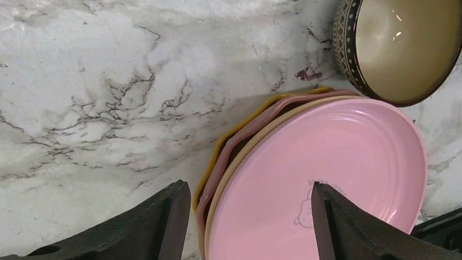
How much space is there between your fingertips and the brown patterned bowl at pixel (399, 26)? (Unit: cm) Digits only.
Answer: 22.1
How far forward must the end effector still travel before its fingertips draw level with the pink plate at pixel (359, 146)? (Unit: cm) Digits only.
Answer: 8.6
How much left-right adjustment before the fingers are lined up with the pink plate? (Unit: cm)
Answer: right by 8.2
